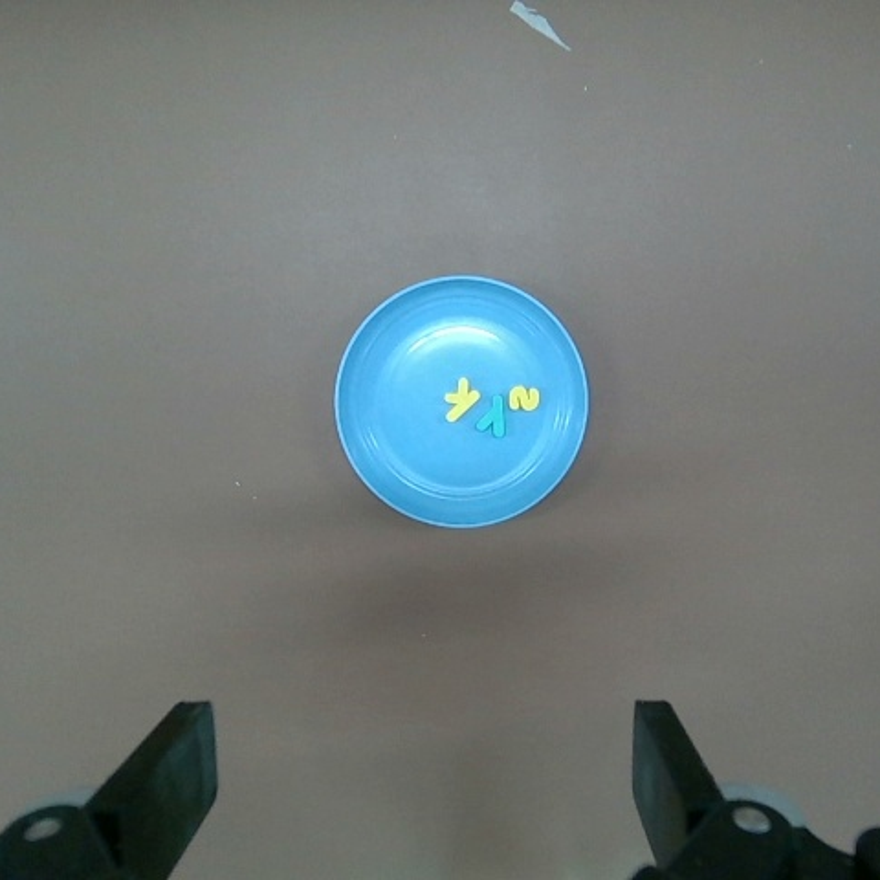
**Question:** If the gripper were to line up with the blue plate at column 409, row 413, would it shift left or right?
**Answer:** Left

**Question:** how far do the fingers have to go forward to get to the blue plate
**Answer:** 0.415 m

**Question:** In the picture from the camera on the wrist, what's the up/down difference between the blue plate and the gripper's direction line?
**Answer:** Up 0.054 m

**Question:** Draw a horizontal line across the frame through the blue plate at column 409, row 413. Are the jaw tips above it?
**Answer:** No

